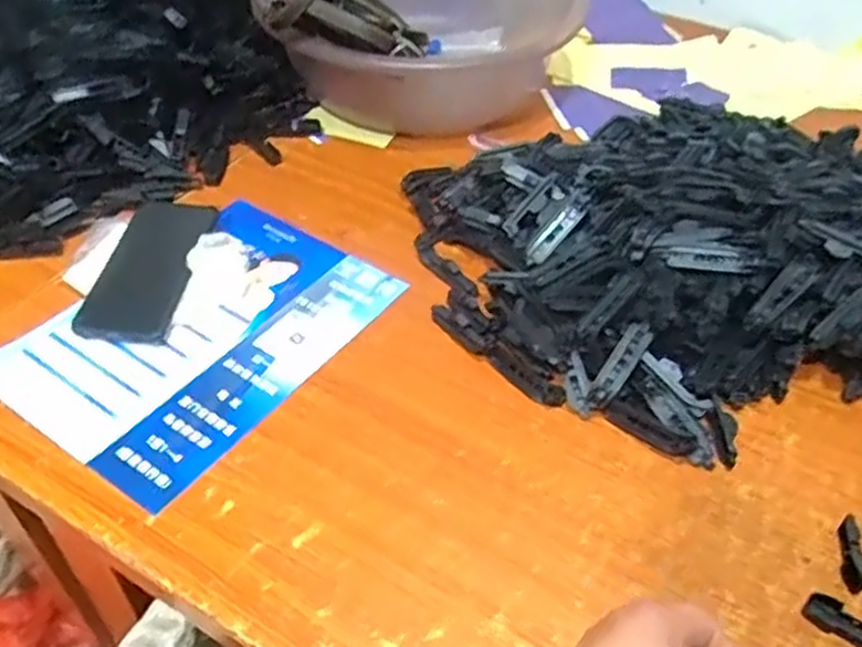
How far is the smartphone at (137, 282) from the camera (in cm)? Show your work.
Opposite edges: (174, 203), (113, 342)
Physical span across the line of sight ≈ 12.8 cm
Apparent span = sqrt((174 - 113)^2 + (342 - 203)^2) = 152 px
Focal length ≈ 780 px
Distance from the camera = focal length * physical span / apparent span = 780 * 12.8 / 152 = 65.7 cm
